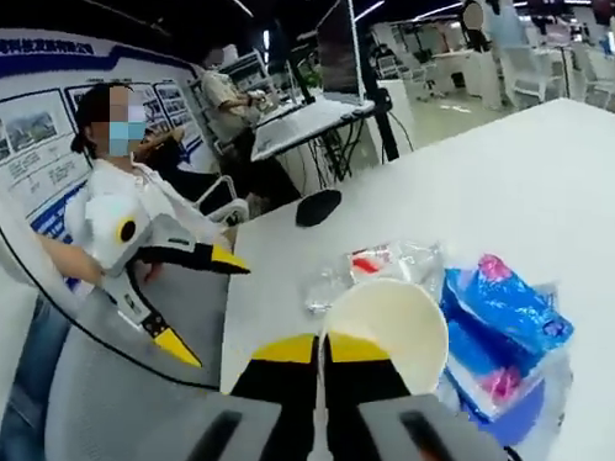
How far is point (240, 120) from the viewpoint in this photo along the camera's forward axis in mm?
2233

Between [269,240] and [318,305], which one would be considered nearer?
[318,305]

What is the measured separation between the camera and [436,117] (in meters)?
2.925

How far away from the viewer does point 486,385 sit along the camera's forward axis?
14.0 centimetres

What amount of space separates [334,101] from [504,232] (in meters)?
0.528

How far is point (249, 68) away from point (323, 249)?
501.6 centimetres

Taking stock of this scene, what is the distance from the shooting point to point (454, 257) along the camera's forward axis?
28.4 centimetres

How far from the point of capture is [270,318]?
1.062ft

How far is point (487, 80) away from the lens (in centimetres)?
238.8

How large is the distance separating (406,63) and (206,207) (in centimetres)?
455.5

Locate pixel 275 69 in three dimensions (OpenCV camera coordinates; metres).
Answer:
(-0.625, -3.034, 4.212)

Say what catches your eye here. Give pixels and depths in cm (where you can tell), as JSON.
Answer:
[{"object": "paper cup", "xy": [387, 321], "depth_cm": 12.1}, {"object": "blue packet", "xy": [504, 329], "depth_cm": 14.5}, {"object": "desk", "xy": [572, 187]}, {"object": "mouse", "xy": [317, 207], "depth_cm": 48.8}, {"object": "water bottle", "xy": [381, 268]}]

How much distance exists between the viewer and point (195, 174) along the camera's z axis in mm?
1489

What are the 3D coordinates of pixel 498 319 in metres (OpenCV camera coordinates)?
(0.151, 0.074, 0.157)

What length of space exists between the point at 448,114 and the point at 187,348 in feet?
12.388

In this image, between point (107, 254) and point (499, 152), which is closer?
point (107, 254)

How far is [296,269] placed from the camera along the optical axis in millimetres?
387
